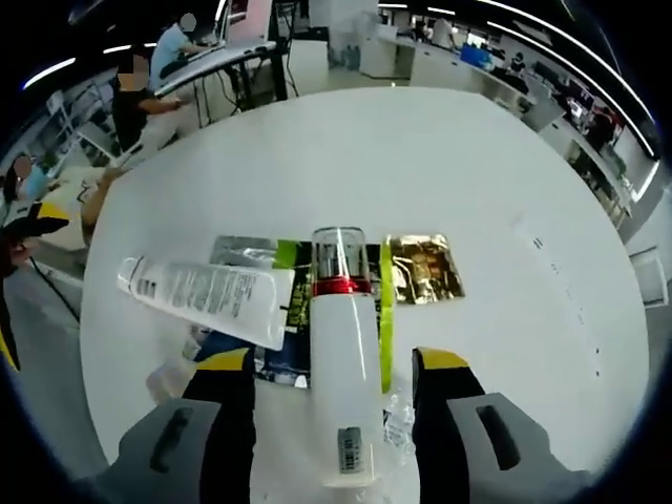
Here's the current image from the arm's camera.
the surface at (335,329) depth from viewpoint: 11.8 cm
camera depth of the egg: Not in the image
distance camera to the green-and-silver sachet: 18.9 cm
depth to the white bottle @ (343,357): 11.1 cm
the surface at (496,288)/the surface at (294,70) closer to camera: The surface at (496,288)
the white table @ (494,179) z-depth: 25.2 cm
